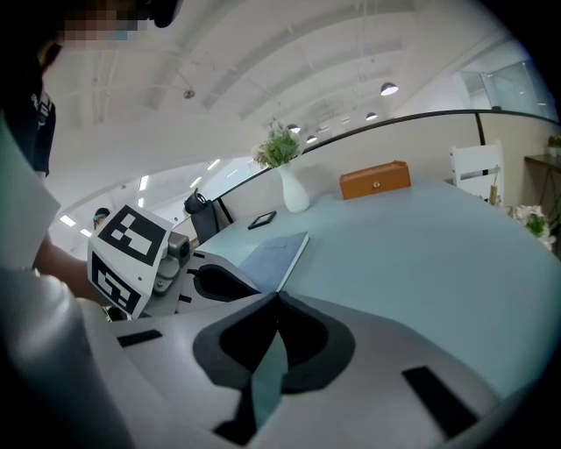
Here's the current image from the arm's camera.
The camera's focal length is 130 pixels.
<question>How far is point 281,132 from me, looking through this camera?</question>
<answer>0.401 m</answer>
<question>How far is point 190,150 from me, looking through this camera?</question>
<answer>2.333 m</answer>
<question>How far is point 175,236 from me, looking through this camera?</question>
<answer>0.121 m</answer>
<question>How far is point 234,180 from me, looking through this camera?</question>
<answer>5.188 m</answer>
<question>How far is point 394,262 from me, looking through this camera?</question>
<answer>0.148 m</answer>
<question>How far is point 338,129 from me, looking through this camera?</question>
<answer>4.475 m</answer>
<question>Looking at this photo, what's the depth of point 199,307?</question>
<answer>0.107 m</answer>
